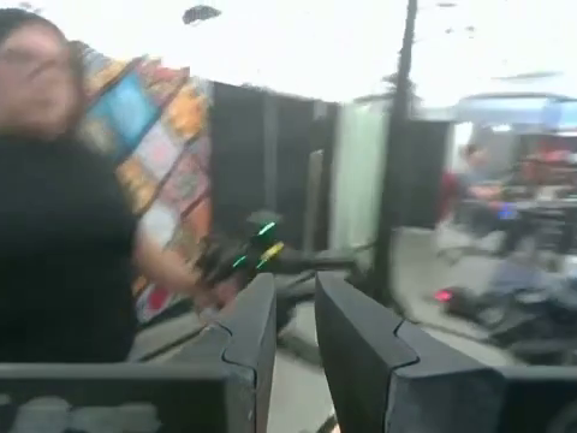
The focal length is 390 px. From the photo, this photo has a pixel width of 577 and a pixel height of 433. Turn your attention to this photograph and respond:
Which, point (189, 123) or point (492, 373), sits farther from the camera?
point (189, 123)

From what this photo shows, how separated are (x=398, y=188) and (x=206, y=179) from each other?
2.187 metres

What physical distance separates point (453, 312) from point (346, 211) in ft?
9.170

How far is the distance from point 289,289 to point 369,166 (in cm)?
328.8

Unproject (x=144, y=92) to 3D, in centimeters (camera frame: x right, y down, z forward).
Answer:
(-83.2, -72.0, 219.3)

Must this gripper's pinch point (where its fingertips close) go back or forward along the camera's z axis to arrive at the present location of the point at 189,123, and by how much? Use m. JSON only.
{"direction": "forward", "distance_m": 2.433}

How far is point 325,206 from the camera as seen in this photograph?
3.857 metres

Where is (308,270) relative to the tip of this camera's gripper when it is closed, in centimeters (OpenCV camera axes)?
(4.4, 11.1, 84.9)

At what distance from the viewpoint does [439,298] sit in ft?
4.235

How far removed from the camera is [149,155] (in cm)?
230.3

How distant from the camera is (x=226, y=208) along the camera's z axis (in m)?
2.996

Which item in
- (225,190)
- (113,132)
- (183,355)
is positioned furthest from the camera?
(225,190)

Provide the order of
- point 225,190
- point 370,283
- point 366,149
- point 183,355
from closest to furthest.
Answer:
point 183,355, point 370,283, point 225,190, point 366,149

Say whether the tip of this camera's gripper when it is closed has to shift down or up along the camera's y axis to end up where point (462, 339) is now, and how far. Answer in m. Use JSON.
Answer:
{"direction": "down", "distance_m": 0.305}

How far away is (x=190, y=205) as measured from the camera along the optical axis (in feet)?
8.791

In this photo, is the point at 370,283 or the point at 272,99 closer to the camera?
the point at 370,283

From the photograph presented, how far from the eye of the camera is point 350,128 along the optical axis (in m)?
3.839

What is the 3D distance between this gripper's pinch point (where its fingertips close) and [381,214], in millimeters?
689

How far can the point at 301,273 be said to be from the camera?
956 millimetres

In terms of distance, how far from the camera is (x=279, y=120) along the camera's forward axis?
3.301 m

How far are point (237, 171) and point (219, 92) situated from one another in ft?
1.988

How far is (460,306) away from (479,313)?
69 millimetres

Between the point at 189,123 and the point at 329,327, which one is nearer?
the point at 329,327

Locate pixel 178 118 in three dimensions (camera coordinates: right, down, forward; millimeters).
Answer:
(-706, -627, 2450)

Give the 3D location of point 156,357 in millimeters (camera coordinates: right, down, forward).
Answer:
(-830, 888, 2385)

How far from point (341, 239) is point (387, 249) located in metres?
3.264

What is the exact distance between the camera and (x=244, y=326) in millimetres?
72
